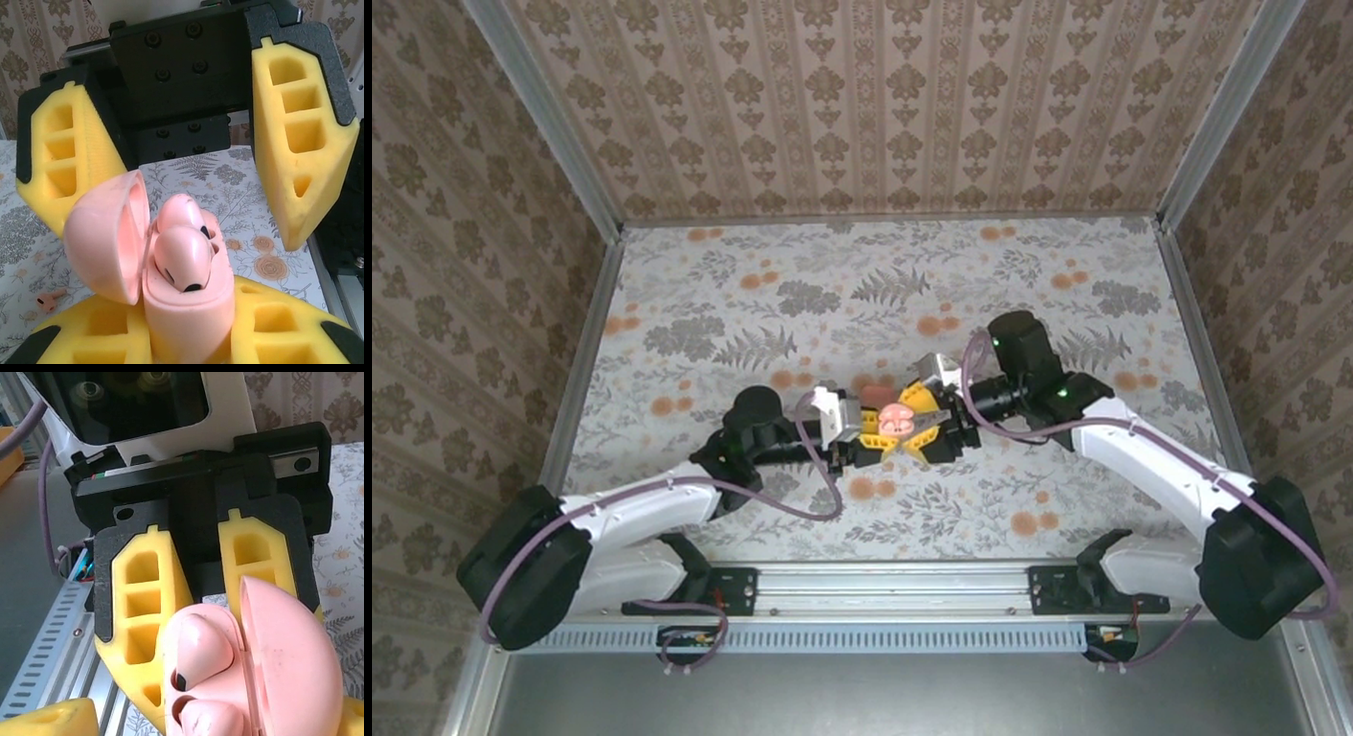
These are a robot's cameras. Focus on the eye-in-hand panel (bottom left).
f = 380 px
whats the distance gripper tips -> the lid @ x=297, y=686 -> 3.2 cm
